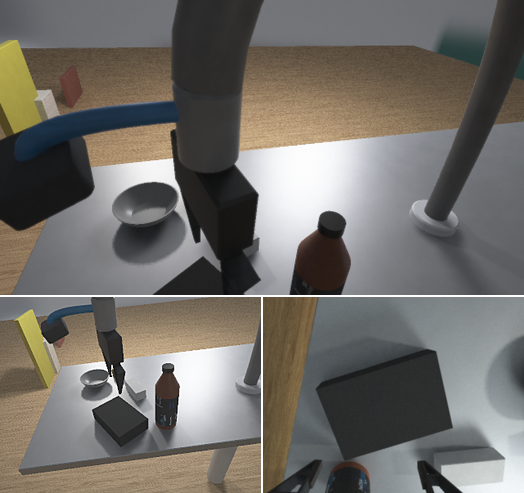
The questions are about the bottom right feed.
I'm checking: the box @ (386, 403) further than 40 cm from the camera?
no
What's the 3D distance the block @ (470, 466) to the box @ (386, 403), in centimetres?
16.1
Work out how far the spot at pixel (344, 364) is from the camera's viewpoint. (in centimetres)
31.1
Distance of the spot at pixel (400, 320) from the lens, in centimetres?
30.5
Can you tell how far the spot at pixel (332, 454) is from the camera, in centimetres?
34.4
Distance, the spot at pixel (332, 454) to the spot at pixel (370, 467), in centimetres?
6.3
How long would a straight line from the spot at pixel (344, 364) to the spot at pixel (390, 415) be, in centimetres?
9.4
